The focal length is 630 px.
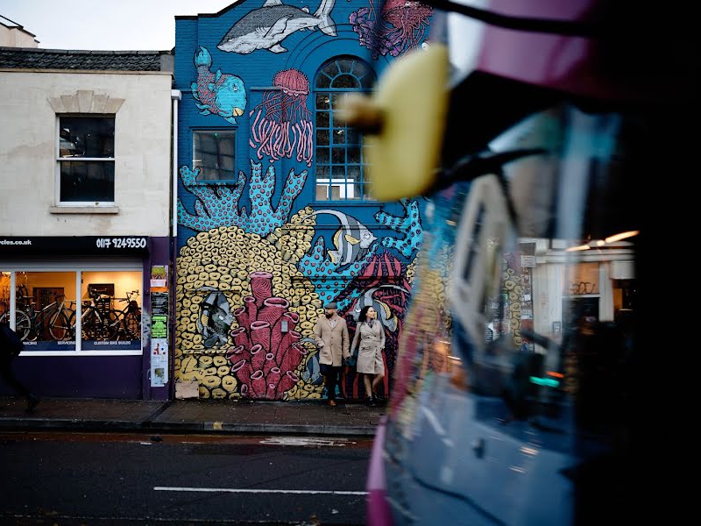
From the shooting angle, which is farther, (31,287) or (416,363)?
(31,287)

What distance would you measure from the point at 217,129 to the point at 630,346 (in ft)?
39.8

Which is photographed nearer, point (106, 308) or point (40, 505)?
point (40, 505)

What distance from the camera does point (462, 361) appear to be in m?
2.45

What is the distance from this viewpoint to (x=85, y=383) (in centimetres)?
1274

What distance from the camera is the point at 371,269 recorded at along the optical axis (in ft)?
41.7

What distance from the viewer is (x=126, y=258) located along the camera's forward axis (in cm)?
1284

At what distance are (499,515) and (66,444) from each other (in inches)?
345

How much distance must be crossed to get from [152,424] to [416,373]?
8.87 meters

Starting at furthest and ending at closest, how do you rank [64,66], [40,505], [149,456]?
[64,66]
[149,456]
[40,505]

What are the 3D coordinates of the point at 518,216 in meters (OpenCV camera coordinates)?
(0.57, -0.16, 2.14)

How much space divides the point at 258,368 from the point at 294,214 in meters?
3.21

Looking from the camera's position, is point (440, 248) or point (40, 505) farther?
point (40, 505)

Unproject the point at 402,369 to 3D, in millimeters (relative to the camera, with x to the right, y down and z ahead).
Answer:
(249, 509, 3002)

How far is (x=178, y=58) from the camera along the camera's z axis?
13085mm

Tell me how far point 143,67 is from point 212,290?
5.11 metres

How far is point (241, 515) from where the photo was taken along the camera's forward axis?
5.90 m

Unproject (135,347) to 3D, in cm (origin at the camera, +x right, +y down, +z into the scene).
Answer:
(-439, 173, 1292)

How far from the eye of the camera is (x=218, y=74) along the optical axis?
1302 cm

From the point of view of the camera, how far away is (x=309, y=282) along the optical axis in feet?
41.9

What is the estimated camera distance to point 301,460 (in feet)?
27.6

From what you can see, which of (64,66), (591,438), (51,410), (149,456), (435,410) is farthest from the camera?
(64,66)

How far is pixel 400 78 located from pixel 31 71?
12.8 m
